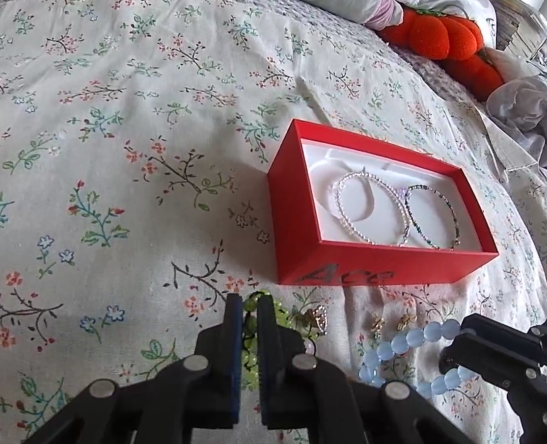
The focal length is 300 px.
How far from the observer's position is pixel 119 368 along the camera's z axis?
0.391ft

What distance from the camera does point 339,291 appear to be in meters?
0.199

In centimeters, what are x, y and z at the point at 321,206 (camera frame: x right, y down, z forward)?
(3.0, -1.0, 18.5)

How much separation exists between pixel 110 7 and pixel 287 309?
1.277 feet

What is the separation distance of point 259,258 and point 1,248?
160 mm

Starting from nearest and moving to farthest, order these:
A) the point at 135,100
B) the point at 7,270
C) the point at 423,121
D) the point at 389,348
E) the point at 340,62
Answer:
the point at 7,270 < the point at 389,348 < the point at 135,100 < the point at 340,62 < the point at 423,121

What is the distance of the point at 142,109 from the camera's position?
218 mm

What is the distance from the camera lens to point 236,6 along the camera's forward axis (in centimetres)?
32.9

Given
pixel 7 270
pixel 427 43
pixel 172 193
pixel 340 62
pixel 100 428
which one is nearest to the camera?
pixel 100 428

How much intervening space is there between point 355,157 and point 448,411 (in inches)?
8.17

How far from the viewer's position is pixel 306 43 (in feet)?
1.196

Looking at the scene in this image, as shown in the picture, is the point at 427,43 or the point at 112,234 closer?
the point at 112,234

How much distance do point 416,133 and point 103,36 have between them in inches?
17.83

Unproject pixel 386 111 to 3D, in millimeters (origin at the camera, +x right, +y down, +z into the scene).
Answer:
(169, -164, 406)

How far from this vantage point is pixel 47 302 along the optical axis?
0.117m

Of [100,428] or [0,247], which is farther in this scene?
[0,247]

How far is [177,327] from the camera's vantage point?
14.2cm

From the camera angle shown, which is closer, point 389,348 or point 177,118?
point 389,348

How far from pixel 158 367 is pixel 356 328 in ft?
0.415

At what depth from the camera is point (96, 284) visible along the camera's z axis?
13.4cm

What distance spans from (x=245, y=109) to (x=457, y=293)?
25.9cm

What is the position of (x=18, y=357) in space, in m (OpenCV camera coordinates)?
(-0.121, 0.066, 0.096)

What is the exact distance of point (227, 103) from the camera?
0.269m
